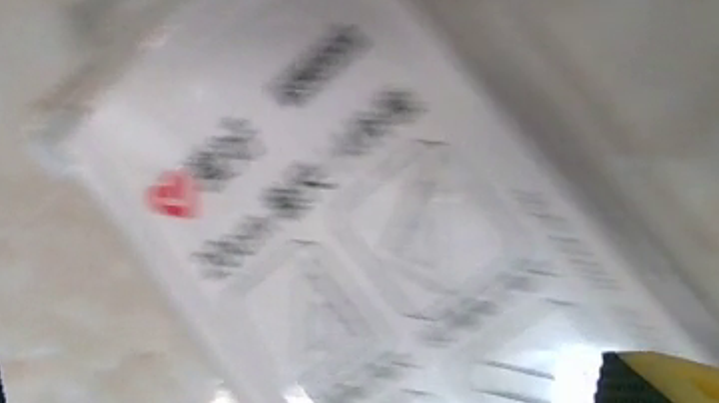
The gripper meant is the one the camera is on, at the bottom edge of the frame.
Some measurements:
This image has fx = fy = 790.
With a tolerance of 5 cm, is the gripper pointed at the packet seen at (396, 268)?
yes
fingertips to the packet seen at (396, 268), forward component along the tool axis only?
~4.5 cm
